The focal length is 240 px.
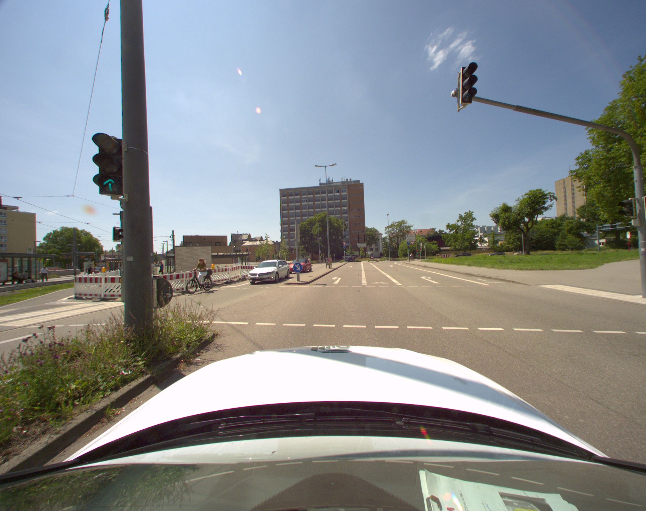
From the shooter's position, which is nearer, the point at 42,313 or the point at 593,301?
the point at 593,301

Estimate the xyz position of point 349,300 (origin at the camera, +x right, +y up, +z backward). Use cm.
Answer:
(76, -161, -857)

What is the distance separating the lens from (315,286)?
12630mm

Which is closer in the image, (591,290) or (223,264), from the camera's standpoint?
(591,290)

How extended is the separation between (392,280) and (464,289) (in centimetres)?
452

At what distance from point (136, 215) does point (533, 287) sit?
1400 cm

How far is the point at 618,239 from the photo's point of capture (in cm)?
7227

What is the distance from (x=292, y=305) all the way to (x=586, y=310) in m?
8.08

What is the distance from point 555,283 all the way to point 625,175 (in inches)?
859

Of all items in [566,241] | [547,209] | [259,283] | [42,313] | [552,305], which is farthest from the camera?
[566,241]

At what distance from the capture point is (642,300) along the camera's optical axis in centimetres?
729

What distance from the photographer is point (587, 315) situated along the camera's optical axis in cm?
590

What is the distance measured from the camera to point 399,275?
18.6 m

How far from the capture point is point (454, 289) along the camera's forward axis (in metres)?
10.4

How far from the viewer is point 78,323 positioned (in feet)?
21.5

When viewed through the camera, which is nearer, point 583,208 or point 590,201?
point 590,201

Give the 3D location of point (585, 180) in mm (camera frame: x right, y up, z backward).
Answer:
(28219, 7991, -26435)

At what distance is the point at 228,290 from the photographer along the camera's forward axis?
12.9 meters

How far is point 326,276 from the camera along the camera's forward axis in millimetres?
18772

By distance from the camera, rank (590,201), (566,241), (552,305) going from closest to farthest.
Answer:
(552,305), (590,201), (566,241)

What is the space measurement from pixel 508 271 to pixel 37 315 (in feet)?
80.4

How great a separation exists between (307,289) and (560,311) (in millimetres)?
8886

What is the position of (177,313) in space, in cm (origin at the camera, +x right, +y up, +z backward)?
(-275, -106, -443)
